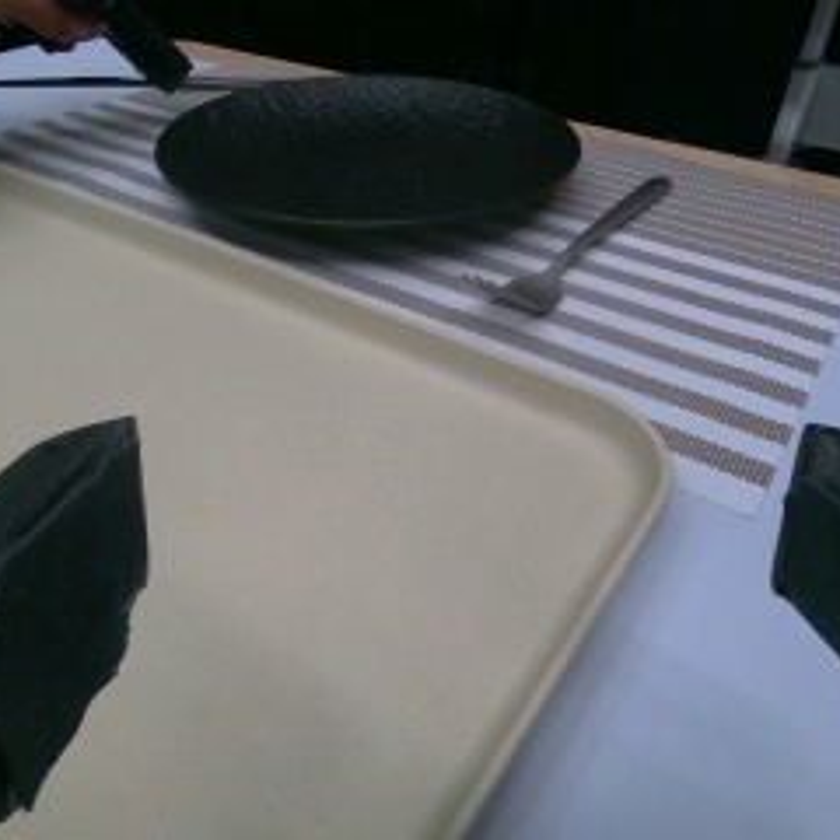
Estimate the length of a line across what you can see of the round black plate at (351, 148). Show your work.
True size ≈ 20.3 cm
Edges: (155, 152), (579, 152)
Apparent size = 579 - 155 = 424 px
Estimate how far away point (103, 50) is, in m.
0.599
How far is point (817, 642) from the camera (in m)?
0.179
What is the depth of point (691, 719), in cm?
16.5
